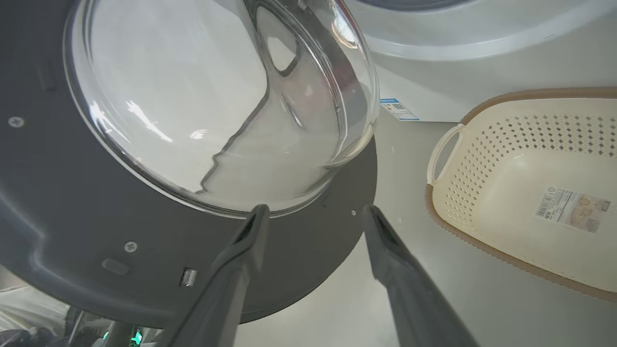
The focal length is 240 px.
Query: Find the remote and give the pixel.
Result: Not in the image.
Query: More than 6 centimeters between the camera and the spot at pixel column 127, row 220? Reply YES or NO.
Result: YES.
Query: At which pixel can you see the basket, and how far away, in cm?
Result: column 482, row 158, 35.8 centimeters
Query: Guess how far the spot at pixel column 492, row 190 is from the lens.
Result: About 37.5 centimeters.
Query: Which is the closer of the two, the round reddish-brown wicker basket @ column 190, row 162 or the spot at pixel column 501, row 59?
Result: Not visible.
